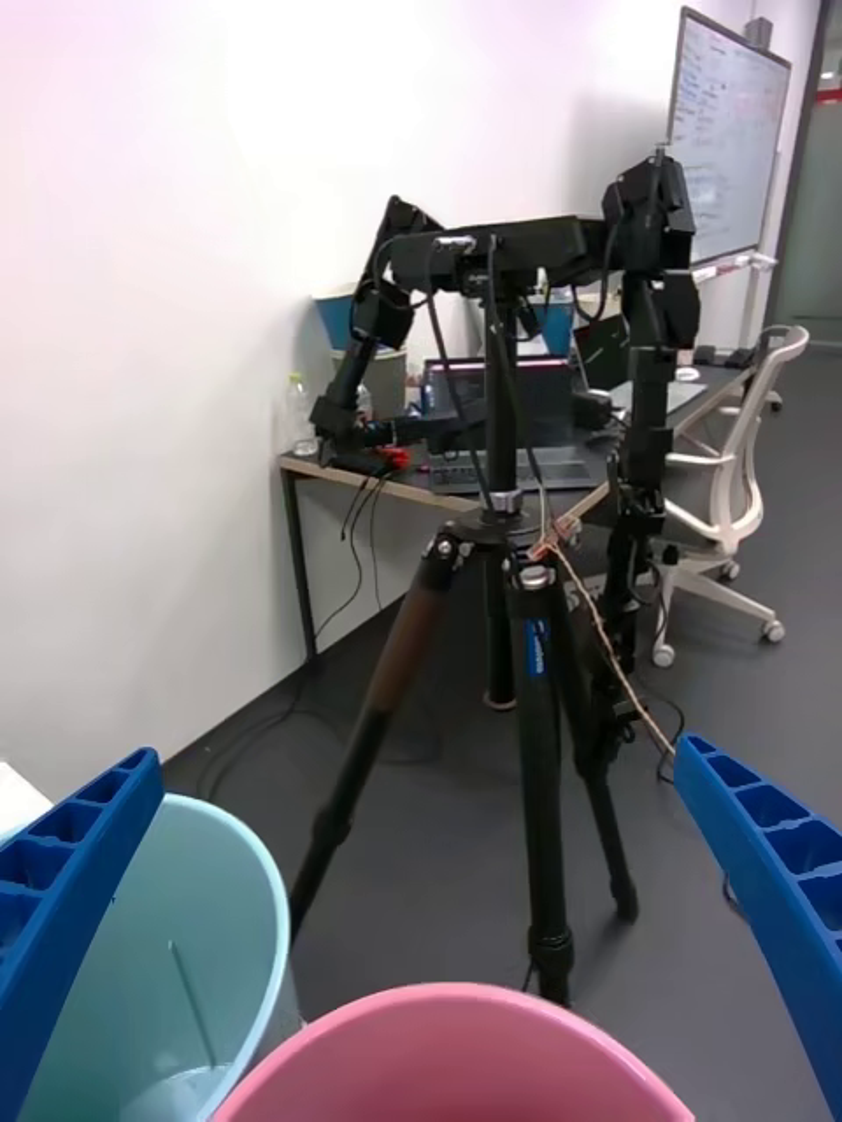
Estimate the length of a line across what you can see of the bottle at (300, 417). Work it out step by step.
Actual size ≈ 20.7 cm
Endpoints: (292, 374), (307, 455)
Size in the image = √((307 − 292)² + (455 − 374)²) = 82 px
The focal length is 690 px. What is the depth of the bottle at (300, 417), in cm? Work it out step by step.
Depth = focal length × actual size ÷ size in the image = 690 × 20.7 ÷ 82 = 174.2 cm
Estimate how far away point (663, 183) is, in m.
0.512
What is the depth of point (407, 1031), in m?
0.232
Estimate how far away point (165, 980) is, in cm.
35.7
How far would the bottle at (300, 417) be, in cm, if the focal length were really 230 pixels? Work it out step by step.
Depth = focal length × actual size ÷ size in the image = 230 × 20.7 ÷ 82 = 58.1 cm
